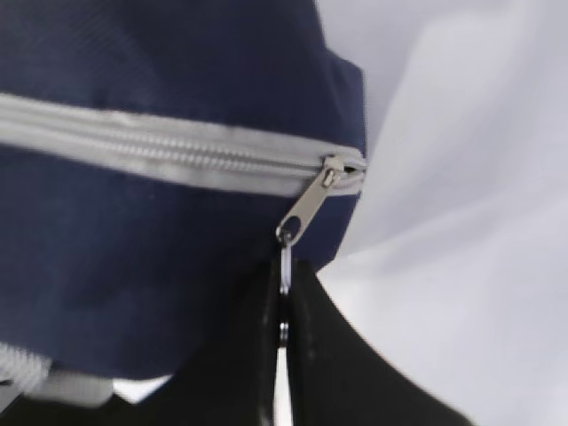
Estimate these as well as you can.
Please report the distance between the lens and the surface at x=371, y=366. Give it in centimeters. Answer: 7.2
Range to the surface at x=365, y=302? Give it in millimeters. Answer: 248
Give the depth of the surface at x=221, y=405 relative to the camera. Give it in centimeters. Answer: 6.0
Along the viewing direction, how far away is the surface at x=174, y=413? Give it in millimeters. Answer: 58
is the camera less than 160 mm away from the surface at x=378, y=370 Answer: Yes
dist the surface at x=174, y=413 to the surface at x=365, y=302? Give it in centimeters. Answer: 20.1
